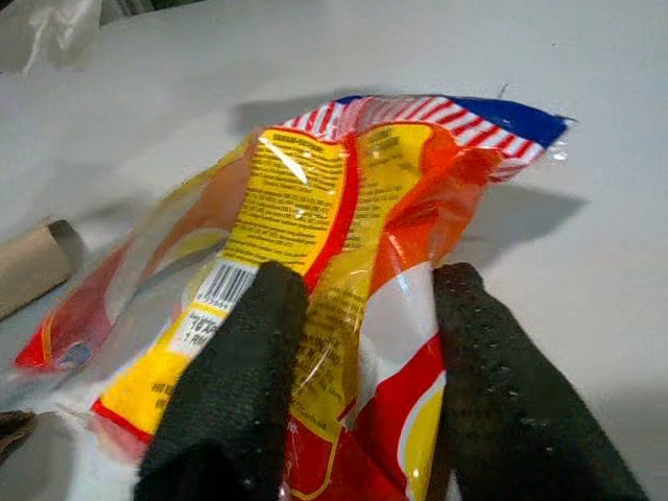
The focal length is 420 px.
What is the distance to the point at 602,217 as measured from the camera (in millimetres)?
112

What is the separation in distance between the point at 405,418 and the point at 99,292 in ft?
0.346

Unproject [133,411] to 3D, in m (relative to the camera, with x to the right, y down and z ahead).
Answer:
(-0.050, 0.042, 0.104)

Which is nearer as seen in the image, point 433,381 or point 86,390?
point 433,381

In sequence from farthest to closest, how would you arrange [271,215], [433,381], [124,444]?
[271,215] > [124,444] > [433,381]

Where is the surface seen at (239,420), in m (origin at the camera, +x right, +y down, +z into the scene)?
(-0.013, 0.024, 0.058)

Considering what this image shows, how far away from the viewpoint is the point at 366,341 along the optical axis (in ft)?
0.288

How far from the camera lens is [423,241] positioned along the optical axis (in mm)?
97

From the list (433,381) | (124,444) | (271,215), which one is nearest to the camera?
(433,381)

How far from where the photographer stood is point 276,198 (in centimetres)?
13.8

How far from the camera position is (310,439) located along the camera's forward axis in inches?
3.36

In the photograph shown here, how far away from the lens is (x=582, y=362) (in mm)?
86

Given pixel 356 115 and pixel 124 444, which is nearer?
pixel 124 444

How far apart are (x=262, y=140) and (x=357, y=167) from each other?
0.131 ft

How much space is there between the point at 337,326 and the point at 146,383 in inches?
2.16

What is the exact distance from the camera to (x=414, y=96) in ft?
0.416

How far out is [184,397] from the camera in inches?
2.48

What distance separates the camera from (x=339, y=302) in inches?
3.79

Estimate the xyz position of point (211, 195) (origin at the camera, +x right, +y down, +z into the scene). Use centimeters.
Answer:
(-4.1, -1.7, 14.2)

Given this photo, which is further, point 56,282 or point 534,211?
point 56,282

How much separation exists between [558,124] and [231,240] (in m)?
0.100

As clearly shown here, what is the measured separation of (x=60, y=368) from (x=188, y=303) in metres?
0.042
